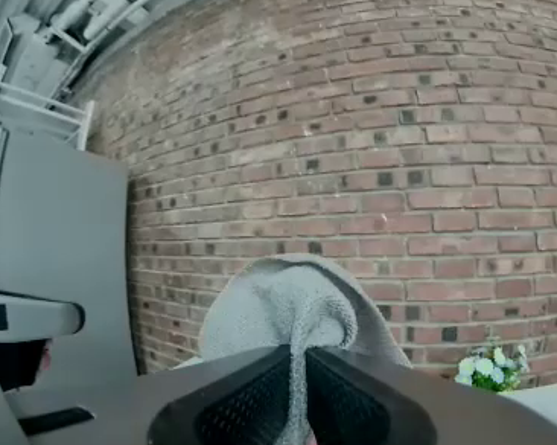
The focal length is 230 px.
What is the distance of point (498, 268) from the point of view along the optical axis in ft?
1.40

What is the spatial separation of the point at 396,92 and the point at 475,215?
16.06 inches

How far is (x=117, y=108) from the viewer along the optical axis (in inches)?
43.49

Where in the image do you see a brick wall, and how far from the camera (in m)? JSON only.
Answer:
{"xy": [423, 140], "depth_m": 0.527}

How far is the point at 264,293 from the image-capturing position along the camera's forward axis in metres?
0.12

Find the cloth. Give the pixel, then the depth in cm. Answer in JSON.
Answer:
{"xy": [289, 314], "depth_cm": 11.1}

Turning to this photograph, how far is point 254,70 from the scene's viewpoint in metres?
0.75

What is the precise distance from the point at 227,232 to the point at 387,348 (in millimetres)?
679

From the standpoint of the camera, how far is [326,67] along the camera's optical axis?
0.65m

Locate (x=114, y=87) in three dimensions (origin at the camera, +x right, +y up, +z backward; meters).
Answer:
(-1.015, 0.822, -1.160)

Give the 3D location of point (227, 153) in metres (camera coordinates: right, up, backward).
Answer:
(-0.175, 0.235, -0.764)

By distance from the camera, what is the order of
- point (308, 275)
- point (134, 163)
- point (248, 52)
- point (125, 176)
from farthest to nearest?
point (134, 163)
point (125, 176)
point (248, 52)
point (308, 275)

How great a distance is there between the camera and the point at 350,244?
1.933 ft

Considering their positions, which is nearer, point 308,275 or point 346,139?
point 308,275

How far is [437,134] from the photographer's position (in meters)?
0.51

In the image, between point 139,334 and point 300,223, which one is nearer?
point 300,223

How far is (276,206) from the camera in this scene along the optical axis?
68.1 centimetres

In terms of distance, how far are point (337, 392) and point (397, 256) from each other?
0.55 m

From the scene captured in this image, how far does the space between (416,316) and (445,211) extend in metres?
0.28
